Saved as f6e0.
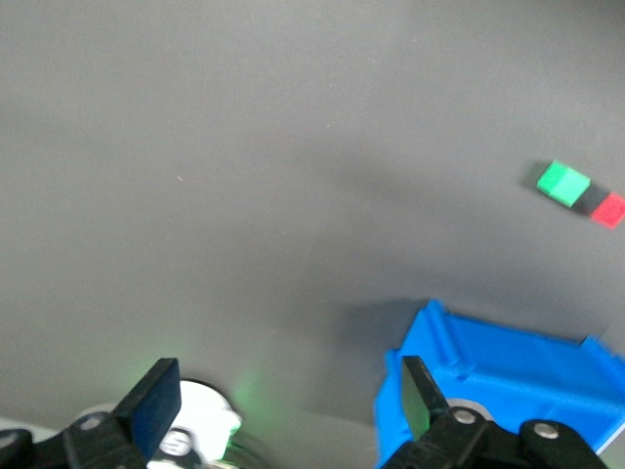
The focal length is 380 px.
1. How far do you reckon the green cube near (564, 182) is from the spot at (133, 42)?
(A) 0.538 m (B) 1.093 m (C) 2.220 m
(A) 0.538 m
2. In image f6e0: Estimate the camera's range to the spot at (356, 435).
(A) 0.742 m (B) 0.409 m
(A) 0.742 m
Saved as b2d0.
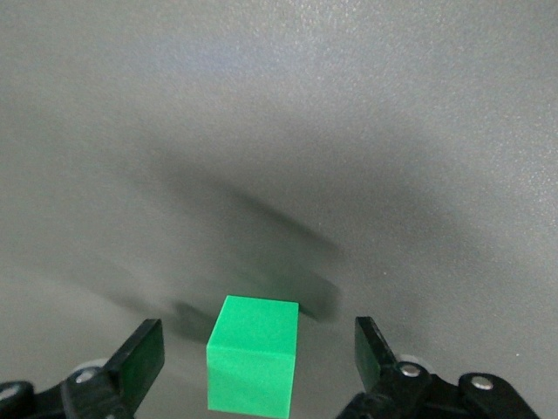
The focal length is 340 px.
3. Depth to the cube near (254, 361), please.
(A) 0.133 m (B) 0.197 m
(A) 0.133 m
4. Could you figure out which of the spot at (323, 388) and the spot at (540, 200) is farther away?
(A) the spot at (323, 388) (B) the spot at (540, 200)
(A) the spot at (323, 388)
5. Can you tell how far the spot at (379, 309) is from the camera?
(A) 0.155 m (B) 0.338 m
(A) 0.155 m
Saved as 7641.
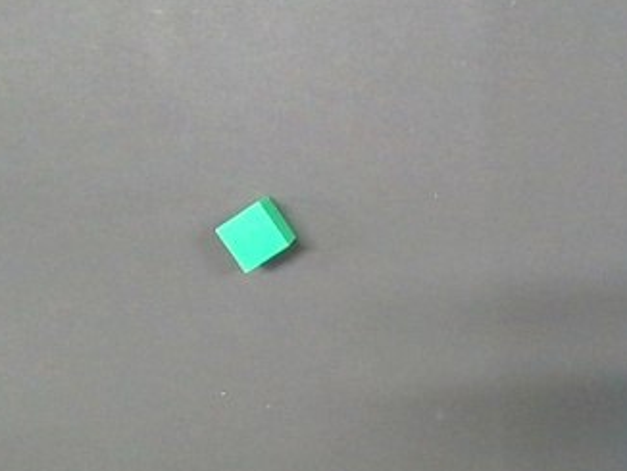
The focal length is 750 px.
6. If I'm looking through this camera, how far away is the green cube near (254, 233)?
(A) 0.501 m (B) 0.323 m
(A) 0.501 m
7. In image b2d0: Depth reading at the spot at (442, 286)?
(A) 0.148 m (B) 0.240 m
(A) 0.148 m
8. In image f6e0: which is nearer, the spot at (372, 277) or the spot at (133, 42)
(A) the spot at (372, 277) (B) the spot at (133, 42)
(B) the spot at (133, 42)
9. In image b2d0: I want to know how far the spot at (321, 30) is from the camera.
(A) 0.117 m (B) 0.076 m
(A) 0.117 m
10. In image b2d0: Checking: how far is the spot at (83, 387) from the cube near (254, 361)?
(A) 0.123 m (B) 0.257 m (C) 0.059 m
(C) 0.059 m
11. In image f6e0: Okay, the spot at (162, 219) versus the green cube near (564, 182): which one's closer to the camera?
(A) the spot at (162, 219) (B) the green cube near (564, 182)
(B) the green cube near (564, 182)
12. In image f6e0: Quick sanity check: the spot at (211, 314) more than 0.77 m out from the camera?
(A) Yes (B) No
(B) No
